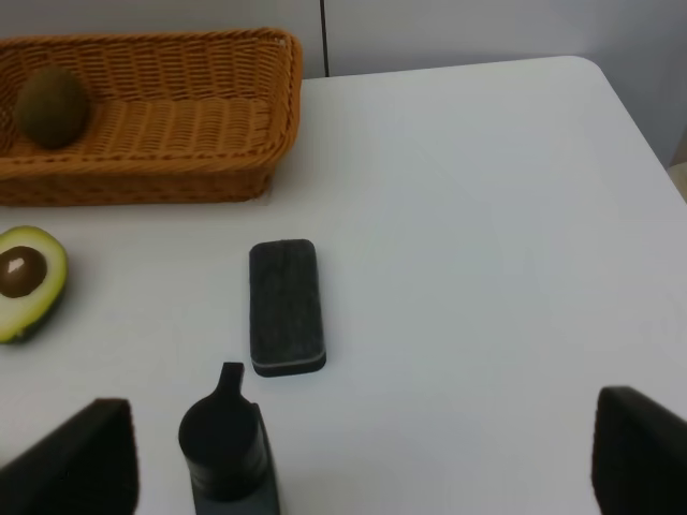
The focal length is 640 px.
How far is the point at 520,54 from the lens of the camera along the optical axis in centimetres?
66.7

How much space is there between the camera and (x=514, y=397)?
40.9 centimetres

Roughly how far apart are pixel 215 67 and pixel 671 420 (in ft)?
1.90

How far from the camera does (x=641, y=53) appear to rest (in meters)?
0.67

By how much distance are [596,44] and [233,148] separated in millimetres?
382

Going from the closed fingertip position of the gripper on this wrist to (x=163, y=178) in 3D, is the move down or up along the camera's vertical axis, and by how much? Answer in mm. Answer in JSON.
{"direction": "up", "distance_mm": 96}

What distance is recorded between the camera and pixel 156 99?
63.8 centimetres

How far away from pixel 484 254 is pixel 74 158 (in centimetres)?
31.4

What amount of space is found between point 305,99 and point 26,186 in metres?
0.27

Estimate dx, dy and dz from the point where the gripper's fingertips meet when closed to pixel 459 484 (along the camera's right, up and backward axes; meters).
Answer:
(0.063, -0.097, -0.255)

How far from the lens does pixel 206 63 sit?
2.009ft

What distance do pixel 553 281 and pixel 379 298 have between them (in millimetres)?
127

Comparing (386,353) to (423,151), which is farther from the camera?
(423,151)

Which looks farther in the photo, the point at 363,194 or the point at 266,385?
the point at 363,194

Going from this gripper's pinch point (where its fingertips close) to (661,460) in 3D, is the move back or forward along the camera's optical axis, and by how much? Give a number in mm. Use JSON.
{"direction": "back", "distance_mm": 24}

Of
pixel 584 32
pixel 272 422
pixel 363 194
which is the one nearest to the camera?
pixel 272 422

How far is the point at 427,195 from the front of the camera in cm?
53.8

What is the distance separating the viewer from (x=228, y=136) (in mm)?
598

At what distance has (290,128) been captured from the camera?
19.79 inches

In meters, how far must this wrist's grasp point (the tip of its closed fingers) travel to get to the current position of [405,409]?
0.30

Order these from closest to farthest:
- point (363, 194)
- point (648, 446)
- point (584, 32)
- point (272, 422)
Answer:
point (648, 446) → point (272, 422) → point (363, 194) → point (584, 32)

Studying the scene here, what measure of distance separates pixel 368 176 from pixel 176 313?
20.2 cm

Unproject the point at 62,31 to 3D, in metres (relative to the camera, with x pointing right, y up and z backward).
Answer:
(-0.270, 0.223, -0.632)

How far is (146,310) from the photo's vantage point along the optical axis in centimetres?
46.9

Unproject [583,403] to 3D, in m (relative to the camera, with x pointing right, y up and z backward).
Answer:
(0.150, -0.088, -0.405)

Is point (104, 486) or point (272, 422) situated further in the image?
point (272, 422)

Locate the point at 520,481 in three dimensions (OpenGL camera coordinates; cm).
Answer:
(10.2, -12.6, -37.4)
